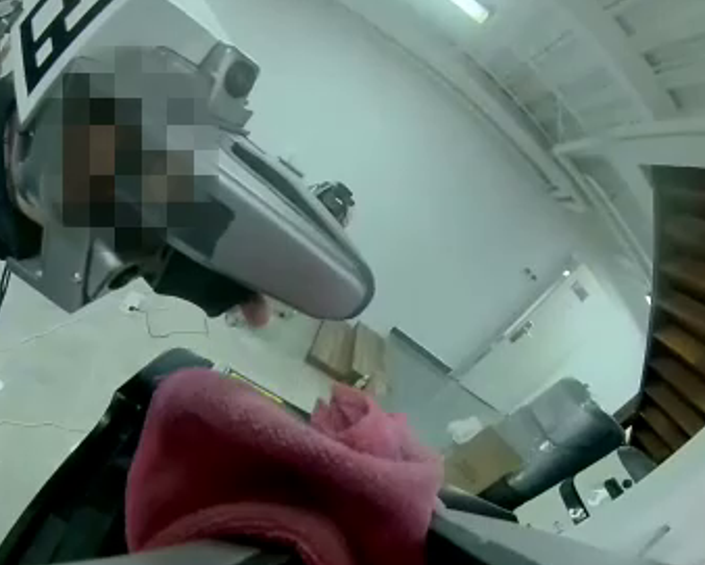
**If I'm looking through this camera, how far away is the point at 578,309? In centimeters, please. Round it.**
310 centimeters

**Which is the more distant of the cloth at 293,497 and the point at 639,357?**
the point at 639,357

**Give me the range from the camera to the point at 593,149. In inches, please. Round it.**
72 inches

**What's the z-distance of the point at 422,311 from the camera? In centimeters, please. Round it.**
331 centimeters

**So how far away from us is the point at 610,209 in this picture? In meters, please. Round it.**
2.22 meters

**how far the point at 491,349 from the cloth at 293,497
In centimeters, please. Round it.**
368 centimeters

